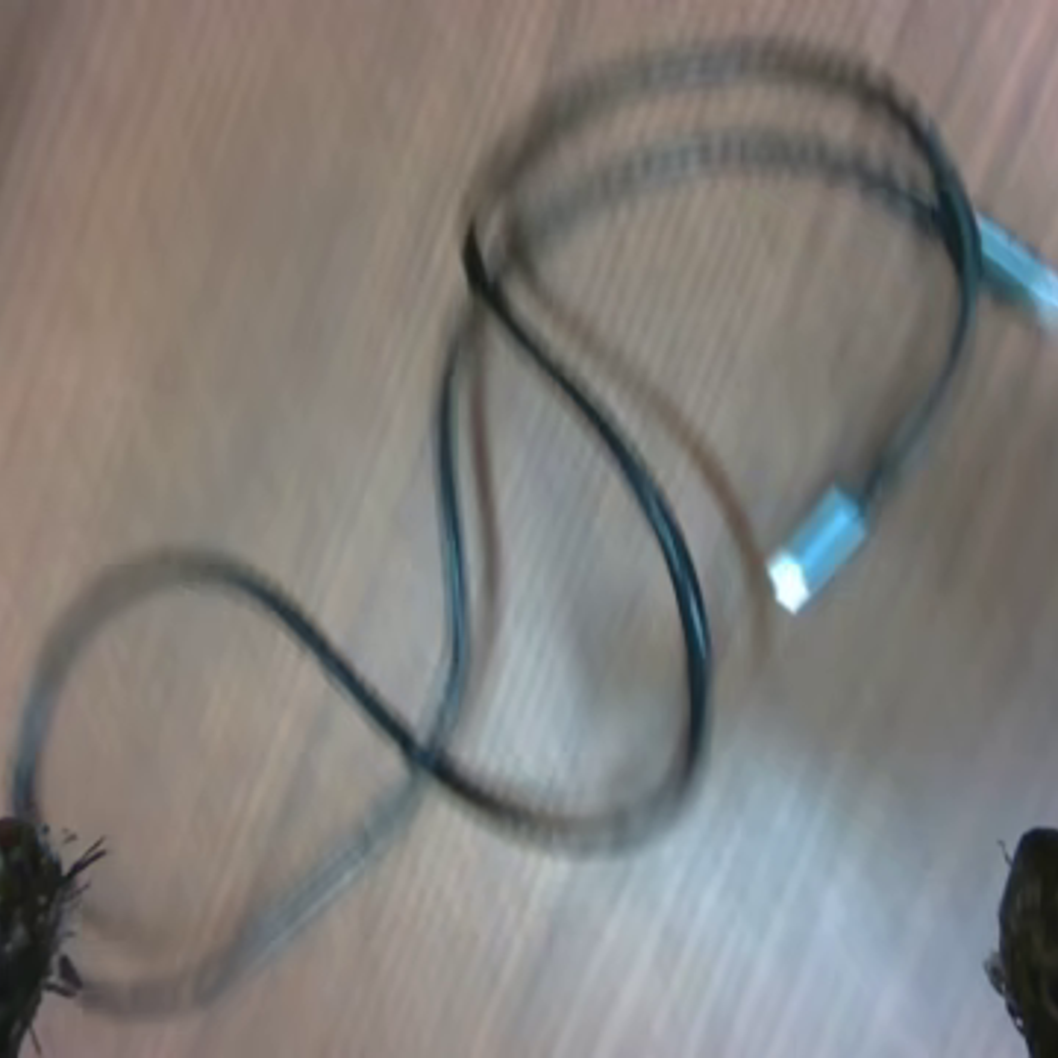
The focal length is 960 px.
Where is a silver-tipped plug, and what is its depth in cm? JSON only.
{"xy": [830, 533], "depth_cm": 23.4}
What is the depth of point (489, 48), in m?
0.256
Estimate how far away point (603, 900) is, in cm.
24.9
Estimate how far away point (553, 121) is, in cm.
25.2
